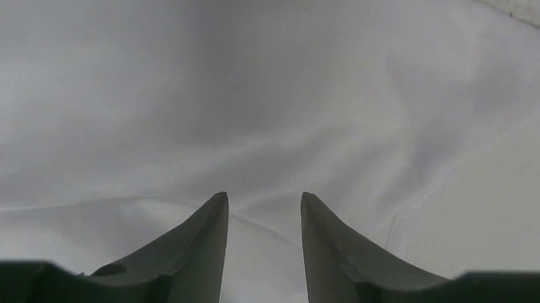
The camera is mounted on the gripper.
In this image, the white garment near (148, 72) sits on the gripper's left.
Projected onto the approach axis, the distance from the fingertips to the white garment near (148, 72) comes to 5.2 centimetres.
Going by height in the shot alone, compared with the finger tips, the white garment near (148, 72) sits higher.
